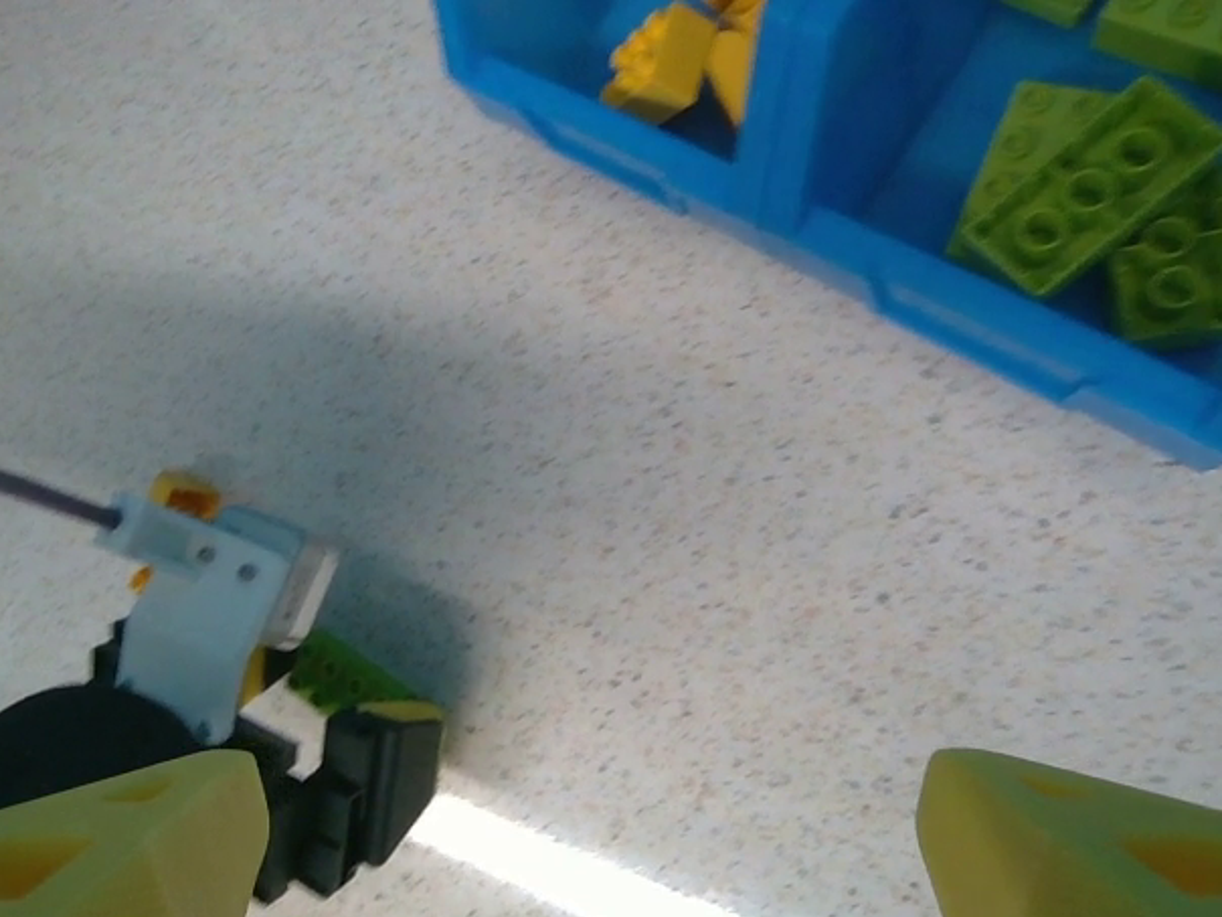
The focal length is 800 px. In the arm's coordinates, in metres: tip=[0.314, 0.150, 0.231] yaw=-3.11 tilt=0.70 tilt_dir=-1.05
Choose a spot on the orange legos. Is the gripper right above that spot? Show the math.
Orange legos: at (686, 51)
Going straight down, the gripper lands at: (809, 664)
Gap right in the image ≈ -0.027 m
Gap up in the image ≈ 0.229 m
Image right, in the arm's axes = (cos(yaw), sin(yaw)) = (cos(-3.11), sin(-3.11)) = (-1.000, -0.032)
Image up, in the arm's axes = (-sin(yaw), cos(yaw)) = (0.032, -1.000)
Move = gap right * image right + gap up * image up = -0.027 * (-1.000, -0.032) + 0.229 * (0.032, -1.000) = (0.034, -0.228) m
New position = tip + move = (0.314, 0.150) + (0.034, -0.228) = (0.348, -0.078) m
Length of the move = sqrt(0.034^2 + (-0.228)^2) = 0.231 m
Lined up (within 0.02 m)? 0.231 >= 0.02, so no
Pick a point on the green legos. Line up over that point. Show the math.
Green legos: at (1091, 183)
Going straight down, the gripper lands at: (809, 664)
Gap right in the image ≈ 0.096 m
Gap up in the image ≈ 0.147 m
Image right, in the arm's axes = (cos(yaw), sin(yaw)) = (cos(-3.11), sin(-3.11)) = (-1.000, -0.032)
Image up, in the arm's axes = (-sin(yaw), cos(yaw)) = (0.032, -1.000)
Move = gap right * image right + gap up * image up = 0.096 * (-1.000, -0.032) + 0.147 * (0.032, -1.000) = (-0.091, -0.150) m
New position = tip + move = (0.314, 0.150) + (-0.091, -0.150) = (0.223, 0.000) m
Length of the move = sqrt((-0.091)^2 + (-0.150)^2) = 0.175 m
Lined up to begin with (within 0.02 m)? 0.175 >= 0.02, so no
